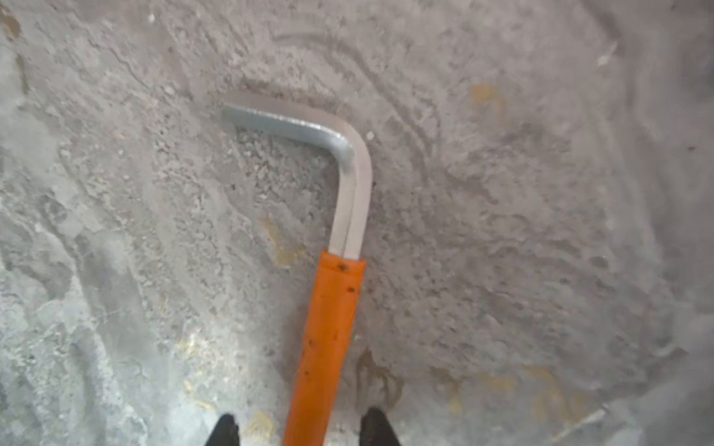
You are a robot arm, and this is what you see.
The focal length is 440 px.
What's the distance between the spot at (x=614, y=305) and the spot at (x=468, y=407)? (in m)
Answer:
0.043 metres
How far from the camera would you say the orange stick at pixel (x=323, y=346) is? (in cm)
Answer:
10.9 centimetres
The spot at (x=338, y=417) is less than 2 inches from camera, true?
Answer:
No
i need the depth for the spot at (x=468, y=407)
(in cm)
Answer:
12.2 centimetres
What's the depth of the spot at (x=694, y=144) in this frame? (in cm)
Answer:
11.4 centimetres
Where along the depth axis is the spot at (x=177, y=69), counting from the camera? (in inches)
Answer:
4.3 inches
